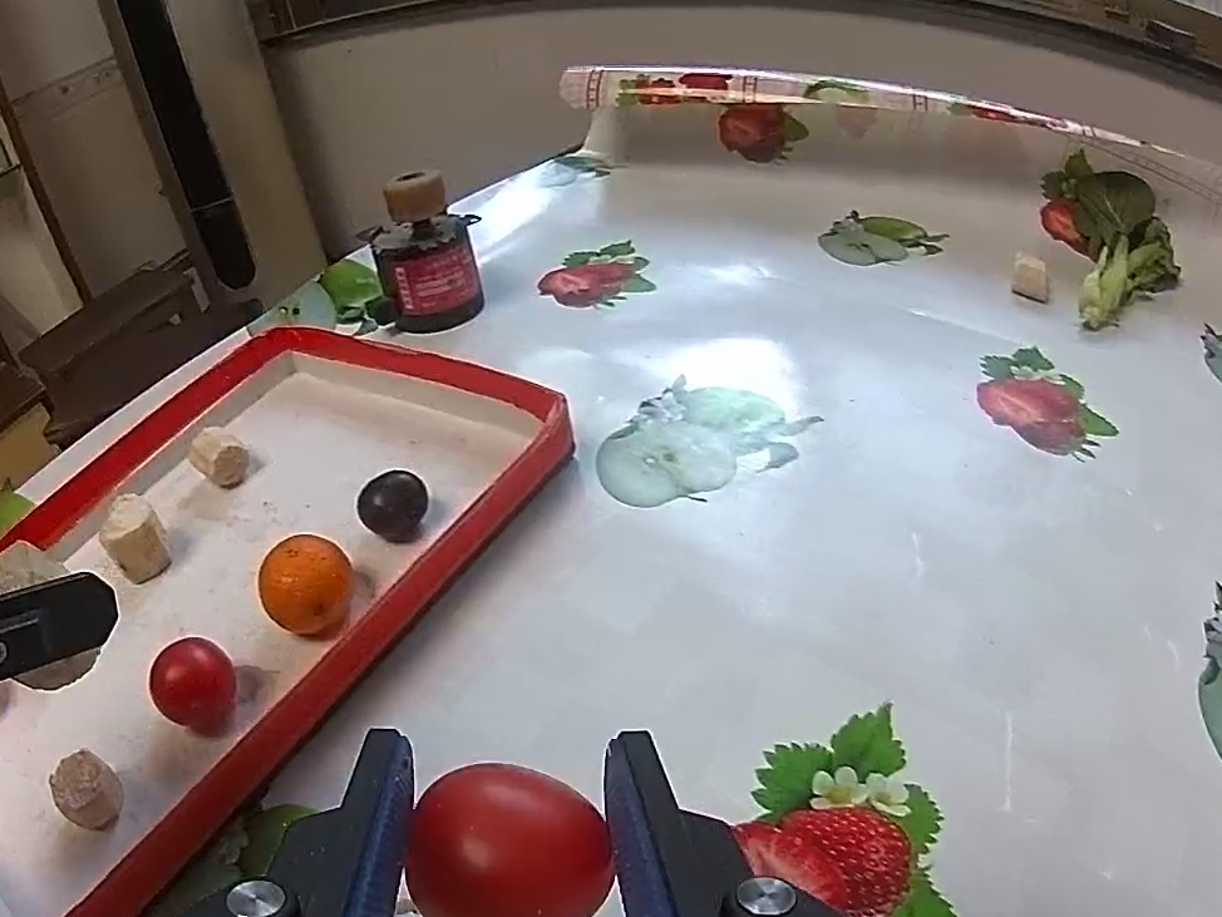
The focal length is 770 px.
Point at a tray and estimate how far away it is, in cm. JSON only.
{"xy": [326, 412], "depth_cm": 39.2}
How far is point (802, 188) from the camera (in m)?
0.509
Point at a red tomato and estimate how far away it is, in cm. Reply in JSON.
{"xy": [507, 853], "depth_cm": 11.1}
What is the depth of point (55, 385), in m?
1.350
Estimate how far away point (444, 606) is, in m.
0.287
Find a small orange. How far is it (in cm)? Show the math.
Position in the image: (305, 576)
Edge pixels: (304, 535), (304, 635)
Span in pixels = 635 − 535 = 100 px
Actual span ≈ 3.7 cm
Distance = focal length × actual span ÷ span in pixels = 770 × 3.7 ÷ 100 = 28.5 cm
